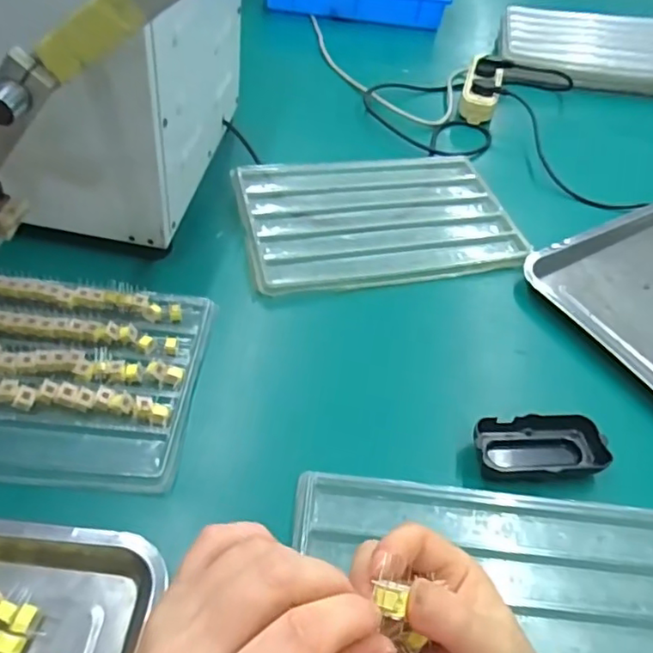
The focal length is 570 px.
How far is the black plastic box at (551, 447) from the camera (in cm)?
49.2
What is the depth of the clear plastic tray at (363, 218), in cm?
70.0
